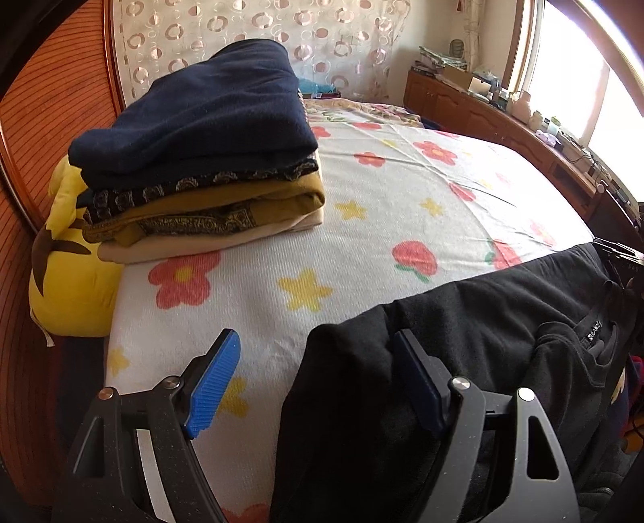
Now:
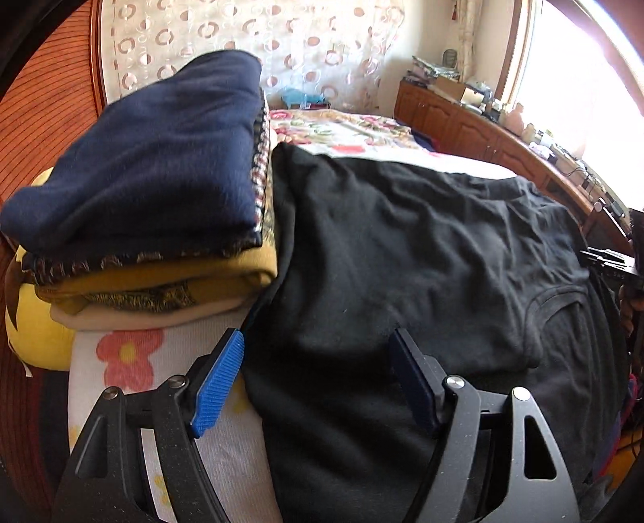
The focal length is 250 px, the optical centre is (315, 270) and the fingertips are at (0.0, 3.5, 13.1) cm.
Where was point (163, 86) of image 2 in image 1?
[208, 66]
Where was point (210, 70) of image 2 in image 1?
[249, 54]
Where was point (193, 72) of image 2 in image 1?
[232, 56]
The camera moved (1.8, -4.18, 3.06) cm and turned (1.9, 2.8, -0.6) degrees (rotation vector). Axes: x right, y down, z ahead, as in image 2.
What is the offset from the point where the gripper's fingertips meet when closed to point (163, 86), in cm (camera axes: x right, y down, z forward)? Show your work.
Same point in image 1: (208, 66)
Lens distortion: too large to triangulate
Depth ≈ 13.9 cm
Right of the camera ≈ -13.0 cm
Down from the camera ≈ -15.8 cm
From the fingertips = (right, down, depth) − fingertips = (-13.0, -15.8, 13.9) − (0.0, 3.5, 13.1) = (-13.0, -19.3, 0.8) cm
Between the fingers? no
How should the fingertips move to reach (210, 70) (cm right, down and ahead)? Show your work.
Same point in image 1: (249, 54)
Lens distortion: too large to triangulate
Depth ≈ 15.4 cm
Right of the camera ≈ -9.4 cm
Down from the camera ≈ -18.0 cm
From the fingertips = (right, down, depth) − fingertips = (-9.4, -18.0, 15.4) − (0.0, 3.5, 13.1) = (-9.4, -21.5, 2.3) cm
Between the fingers? no
